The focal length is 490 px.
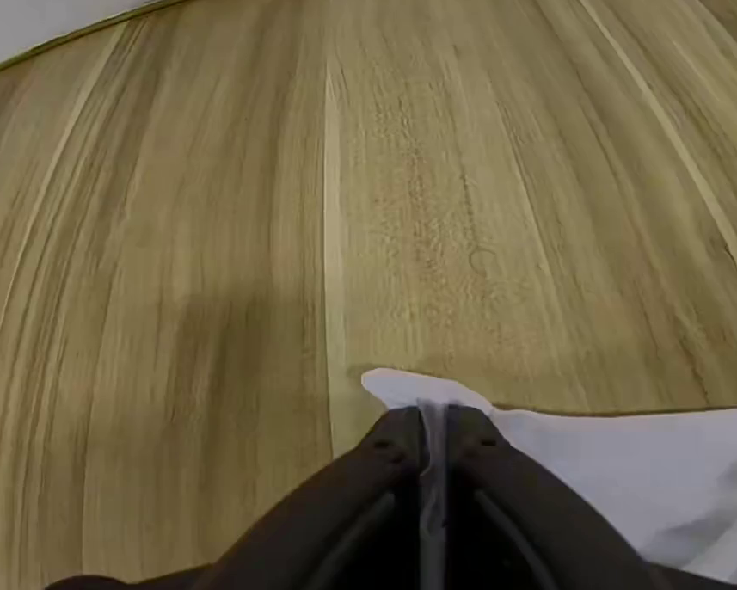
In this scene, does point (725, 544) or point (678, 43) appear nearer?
point (725, 544)

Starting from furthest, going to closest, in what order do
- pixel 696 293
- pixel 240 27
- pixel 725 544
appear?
pixel 240 27, pixel 696 293, pixel 725 544

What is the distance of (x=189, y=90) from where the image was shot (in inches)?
8.52

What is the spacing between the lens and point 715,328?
0.12 metres

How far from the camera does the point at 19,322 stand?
16.9cm

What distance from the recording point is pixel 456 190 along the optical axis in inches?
6.40

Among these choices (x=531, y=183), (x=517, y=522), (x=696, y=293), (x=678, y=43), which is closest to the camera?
(x=517, y=522)

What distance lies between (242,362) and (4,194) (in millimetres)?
176

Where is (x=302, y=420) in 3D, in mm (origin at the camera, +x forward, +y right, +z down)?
(136, -19, 35)

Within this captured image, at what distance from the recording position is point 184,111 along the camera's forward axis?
8.24 inches

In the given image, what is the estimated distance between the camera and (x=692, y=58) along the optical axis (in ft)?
0.58

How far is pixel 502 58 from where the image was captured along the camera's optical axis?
191mm

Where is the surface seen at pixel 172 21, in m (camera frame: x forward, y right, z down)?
(0.257, -0.127, -0.163)

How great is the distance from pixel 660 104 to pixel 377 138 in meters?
0.12

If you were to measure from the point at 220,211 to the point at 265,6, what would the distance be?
0.488ft

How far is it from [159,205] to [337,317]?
9.2 cm

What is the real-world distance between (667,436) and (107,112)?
275 mm

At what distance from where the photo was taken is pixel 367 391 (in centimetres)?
13.6

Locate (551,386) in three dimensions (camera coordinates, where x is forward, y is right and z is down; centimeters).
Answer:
(12.7, 4.9, 2.6)

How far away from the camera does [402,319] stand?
144 millimetres

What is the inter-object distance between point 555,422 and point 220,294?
11.0 centimetres

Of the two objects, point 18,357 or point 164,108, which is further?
point 164,108

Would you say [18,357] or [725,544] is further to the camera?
[18,357]
